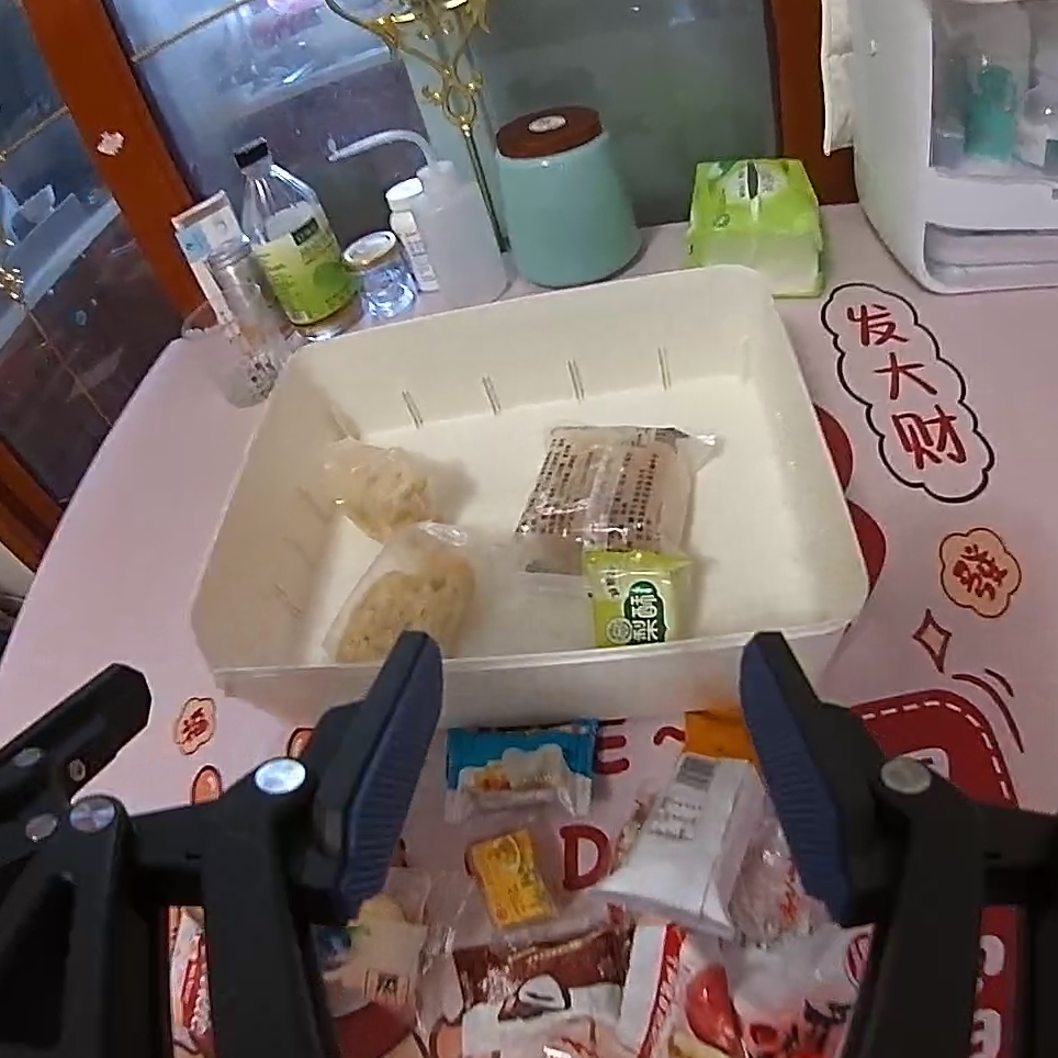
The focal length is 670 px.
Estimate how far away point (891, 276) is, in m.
0.496
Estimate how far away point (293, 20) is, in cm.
46.2
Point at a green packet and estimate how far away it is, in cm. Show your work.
Position in the image: (632, 588)
Endpoints: (589, 598), (682, 598)
Size in the image = 682 - 589 = 93 px
Actual size ~ 4.4 cm
Depth = focal length * actual size / size in the image = 670 * 4.4 / 93 = 31.7 cm
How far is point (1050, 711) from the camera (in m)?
0.257
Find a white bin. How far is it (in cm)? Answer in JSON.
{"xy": [687, 351], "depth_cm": 43.2}
